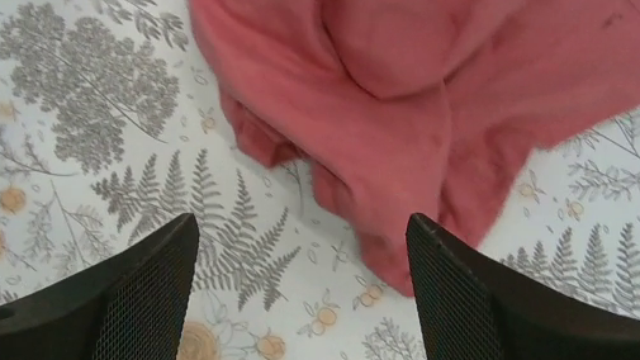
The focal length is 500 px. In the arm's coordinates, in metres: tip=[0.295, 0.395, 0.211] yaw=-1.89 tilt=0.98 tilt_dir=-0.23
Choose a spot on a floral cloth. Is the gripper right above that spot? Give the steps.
Floral cloth: pixel (65, 128)
Spot straight below the gripper: (337, 218)
Offset right in the picture ~ -0.203 m
Offset up in the picture ~ 0.064 m
Picture right, in the arm's axes = (cos(yaw), sin(yaw)) = (cos(-1.89), sin(-1.89)) = (-0.314, -0.949)
Picture up, in the arm's axes = (-sin(yaw), cos(yaw)) = (0.949, -0.314)
Move = offset right * picture right + offset up * picture up = -0.203 * (-0.314, -0.949) + 0.064 * (0.949, -0.314) = (0.124, 0.173) m
Target = tip + move = (0.295, 0.395) + (0.124, 0.173) = (0.419, 0.568) m
Distance to move = sqrt(0.124**2 + 0.173**2) = 0.213 m
Lined up (within 0.02 m)? 0.213 >= 0.02, so no
